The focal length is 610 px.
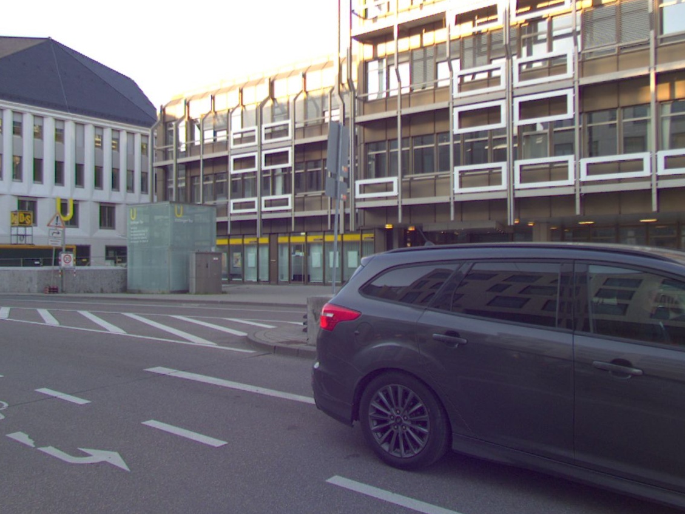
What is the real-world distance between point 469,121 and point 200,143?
18712 mm

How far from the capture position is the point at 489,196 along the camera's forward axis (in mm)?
25441

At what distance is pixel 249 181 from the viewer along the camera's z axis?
126ft

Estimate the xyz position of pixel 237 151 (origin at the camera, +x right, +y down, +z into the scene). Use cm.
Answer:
(-661, -642, 3729)

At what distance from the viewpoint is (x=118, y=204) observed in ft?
164

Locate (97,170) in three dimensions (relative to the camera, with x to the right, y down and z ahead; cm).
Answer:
(-2095, -720, 5007)

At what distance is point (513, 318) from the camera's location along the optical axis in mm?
3783

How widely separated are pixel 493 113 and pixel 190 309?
608 inches

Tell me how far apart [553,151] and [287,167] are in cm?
1480

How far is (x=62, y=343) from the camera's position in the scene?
9.64 metres

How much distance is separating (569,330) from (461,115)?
981 inches

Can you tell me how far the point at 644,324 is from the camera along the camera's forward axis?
4.06 meters

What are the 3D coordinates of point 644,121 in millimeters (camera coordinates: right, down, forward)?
(12612, -5540, 26533)

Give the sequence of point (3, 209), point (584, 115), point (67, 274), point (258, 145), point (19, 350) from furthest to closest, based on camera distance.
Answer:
point (3, 209) → point (258, 145) → point (67, 274) → point (584, 115) → point (19, 350)

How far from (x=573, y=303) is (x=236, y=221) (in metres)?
33.9

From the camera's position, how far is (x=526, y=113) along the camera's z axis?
25693mm

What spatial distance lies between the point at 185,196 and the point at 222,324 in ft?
95.0

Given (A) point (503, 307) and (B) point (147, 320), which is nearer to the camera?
(A) point (503, 307)

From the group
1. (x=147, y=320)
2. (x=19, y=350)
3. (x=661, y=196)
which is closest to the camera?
(x=19, y=350)

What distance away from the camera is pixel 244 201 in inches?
1422

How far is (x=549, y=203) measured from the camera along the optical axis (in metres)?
25.2

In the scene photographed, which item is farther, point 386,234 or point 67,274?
point 386,234

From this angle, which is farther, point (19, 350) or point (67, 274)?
point (67, 274)
